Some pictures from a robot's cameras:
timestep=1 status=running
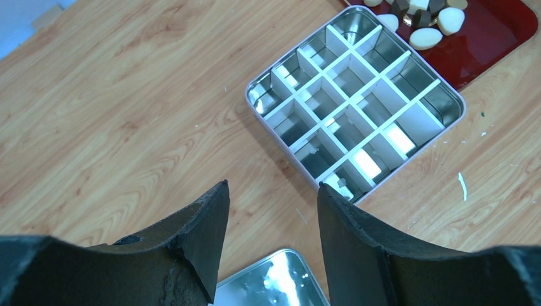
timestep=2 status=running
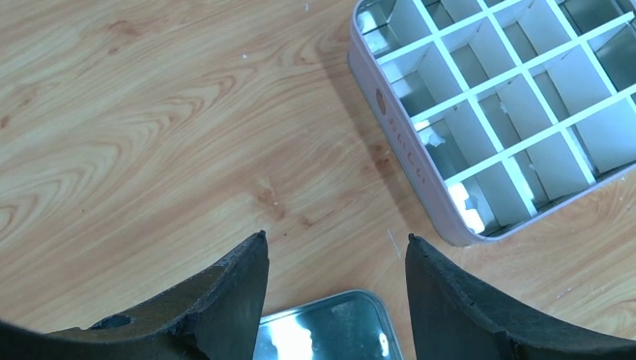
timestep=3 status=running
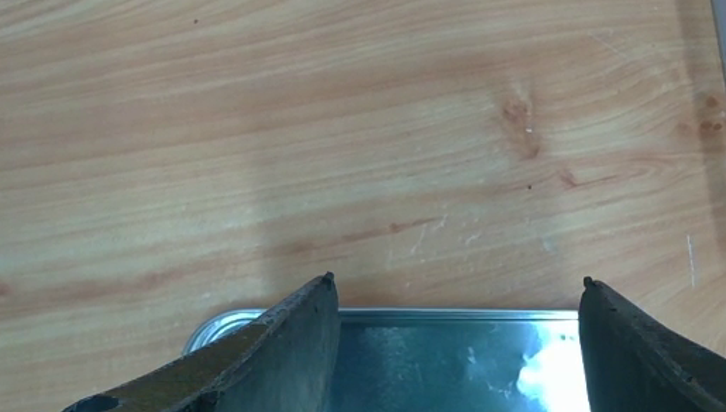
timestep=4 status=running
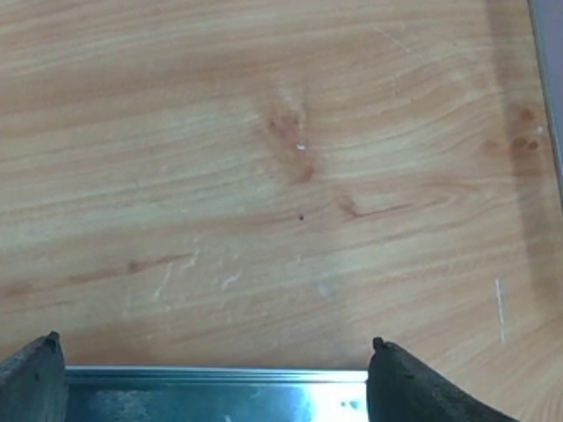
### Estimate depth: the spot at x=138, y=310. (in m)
Approximately 0.231 metres.

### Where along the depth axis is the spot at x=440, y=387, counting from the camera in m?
Approximately 0.115 metres.

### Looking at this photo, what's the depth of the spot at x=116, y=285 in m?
Approximately 0.231 metres.

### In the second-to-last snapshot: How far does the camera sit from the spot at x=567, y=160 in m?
Approximately 0.249 metres.

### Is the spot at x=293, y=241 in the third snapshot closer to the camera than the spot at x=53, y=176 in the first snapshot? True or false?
True.

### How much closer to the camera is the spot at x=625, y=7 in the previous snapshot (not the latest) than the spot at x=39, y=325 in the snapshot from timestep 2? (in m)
0.039 metres.

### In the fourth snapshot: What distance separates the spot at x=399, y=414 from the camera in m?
Approximately 0.122 metres.

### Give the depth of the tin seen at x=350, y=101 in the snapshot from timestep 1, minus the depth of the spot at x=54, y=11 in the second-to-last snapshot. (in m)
0.054 metres.

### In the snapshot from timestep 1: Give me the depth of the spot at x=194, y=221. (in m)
Approximately 0.089 metres.

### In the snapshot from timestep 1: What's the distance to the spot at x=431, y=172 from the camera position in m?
Approximately 0.333 metres.

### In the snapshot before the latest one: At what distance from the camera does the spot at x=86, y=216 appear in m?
Approximately 0.245 metres.

